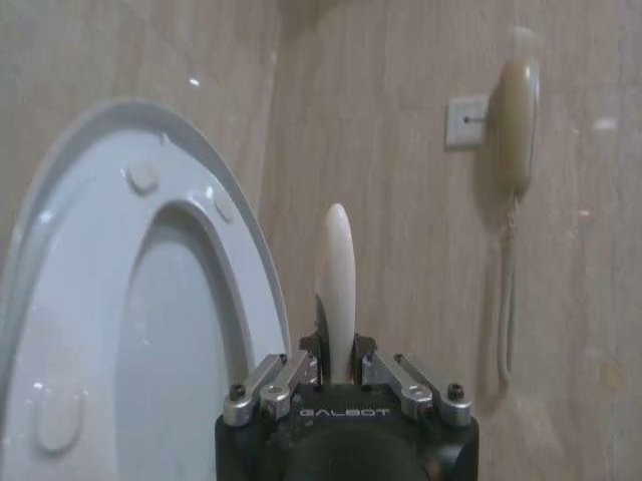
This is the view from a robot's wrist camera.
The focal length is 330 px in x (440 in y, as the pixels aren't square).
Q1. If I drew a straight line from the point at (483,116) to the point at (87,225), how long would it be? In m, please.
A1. ~0.719 m

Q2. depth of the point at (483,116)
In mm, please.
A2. Approximately 698 mm.

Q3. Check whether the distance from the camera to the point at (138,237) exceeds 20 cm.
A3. yes

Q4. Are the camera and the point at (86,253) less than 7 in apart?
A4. no

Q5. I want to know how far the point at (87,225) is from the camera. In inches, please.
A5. Roughly 13.0 in.

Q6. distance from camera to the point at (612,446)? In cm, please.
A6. Estimated at 53.6 cm.

